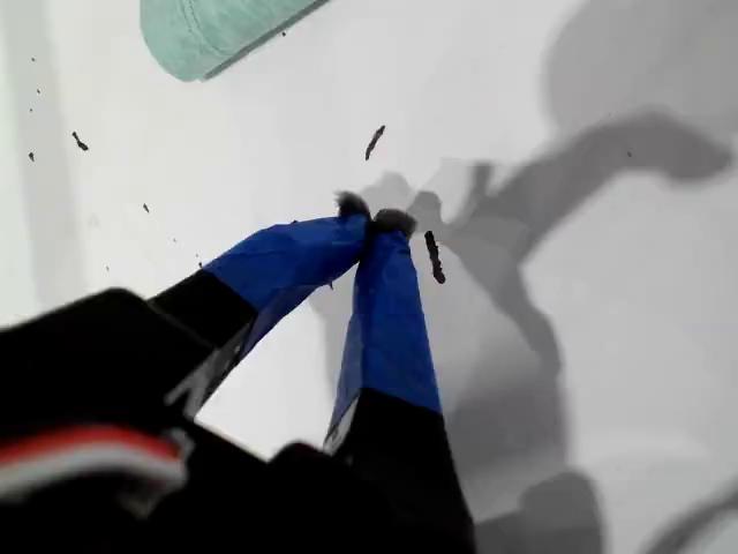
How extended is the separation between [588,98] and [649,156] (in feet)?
0.065

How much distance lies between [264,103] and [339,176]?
36mm

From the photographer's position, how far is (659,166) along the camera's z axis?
5.25 inches

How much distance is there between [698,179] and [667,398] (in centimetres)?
5.6

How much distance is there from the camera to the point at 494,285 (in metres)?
0.162

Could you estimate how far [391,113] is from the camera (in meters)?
0.163

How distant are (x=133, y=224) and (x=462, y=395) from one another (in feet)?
0.488

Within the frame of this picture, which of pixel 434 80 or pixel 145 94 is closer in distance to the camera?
pixel 434 80

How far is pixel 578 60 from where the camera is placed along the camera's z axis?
0.447 ft

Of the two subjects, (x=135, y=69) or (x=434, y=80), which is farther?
(x=135, y=69)

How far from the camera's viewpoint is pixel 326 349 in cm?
20.0

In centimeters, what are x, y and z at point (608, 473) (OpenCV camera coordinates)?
(6.8, 5.5, 16.0)

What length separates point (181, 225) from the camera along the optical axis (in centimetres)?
21.7

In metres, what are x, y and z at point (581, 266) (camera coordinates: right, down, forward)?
(0.056, -0.003, 0.148)

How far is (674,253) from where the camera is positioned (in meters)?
0.137

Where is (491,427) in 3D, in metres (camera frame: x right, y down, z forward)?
(0.039, 0.046, 0.175)

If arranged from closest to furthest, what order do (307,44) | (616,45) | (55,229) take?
(616,45) → (307,44) → (55,229)

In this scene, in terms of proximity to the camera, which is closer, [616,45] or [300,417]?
[616,45]

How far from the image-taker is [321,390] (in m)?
0.207

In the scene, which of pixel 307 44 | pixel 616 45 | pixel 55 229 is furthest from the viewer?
pixel 55 229

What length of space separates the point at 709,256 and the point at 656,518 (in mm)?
74

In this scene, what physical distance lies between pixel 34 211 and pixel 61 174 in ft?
0.111

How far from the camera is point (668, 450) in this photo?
149 millimetres
